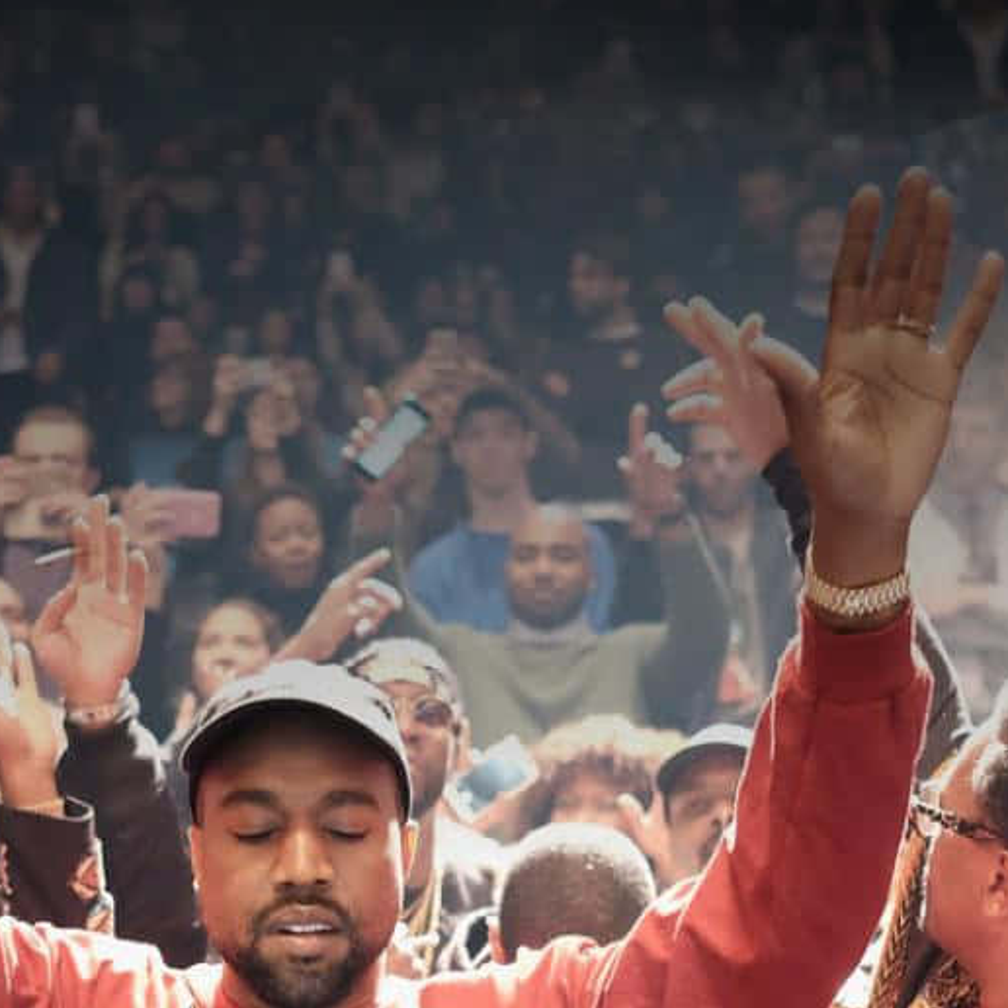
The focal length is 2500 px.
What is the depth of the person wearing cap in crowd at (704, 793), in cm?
325.0
